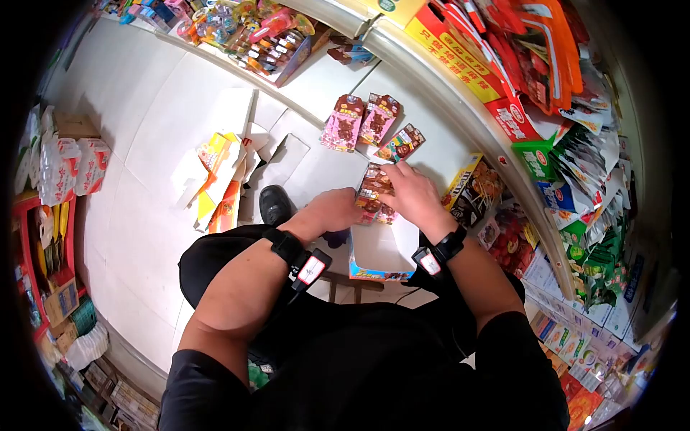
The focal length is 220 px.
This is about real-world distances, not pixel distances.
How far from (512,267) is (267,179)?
99.9 cm

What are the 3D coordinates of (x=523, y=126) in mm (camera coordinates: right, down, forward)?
(205, -110, 184)

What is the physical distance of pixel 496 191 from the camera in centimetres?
62.3

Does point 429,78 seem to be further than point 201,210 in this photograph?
No

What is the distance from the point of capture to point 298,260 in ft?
1.002

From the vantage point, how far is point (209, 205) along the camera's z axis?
0.655 metres

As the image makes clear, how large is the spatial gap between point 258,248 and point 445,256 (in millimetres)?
304

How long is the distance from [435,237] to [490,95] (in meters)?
0.249

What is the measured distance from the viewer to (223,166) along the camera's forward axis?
64.7 centimetres

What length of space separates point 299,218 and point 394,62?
254 mm

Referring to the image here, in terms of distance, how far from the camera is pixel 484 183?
587 millimetres

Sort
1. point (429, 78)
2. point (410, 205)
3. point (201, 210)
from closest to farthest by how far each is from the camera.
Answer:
point (429, 78) < point (410, 205) < point (201, 210)

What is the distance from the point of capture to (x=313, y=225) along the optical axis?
0.319m

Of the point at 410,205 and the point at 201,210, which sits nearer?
the point at 410,205

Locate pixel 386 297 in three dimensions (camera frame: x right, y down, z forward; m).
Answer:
(0.154, 0.330, 0.888)

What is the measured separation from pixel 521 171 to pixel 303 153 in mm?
657

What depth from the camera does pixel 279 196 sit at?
71.8 cm

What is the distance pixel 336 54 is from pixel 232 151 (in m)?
0.449

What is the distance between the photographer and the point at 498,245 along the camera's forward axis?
66.0 centimetres

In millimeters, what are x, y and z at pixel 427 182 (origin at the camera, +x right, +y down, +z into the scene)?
(143, -68, 390)

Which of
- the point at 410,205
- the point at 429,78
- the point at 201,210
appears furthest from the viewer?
the point at 201,210

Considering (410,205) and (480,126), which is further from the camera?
(410,205)

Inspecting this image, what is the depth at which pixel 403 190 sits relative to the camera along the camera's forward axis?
0.386 m
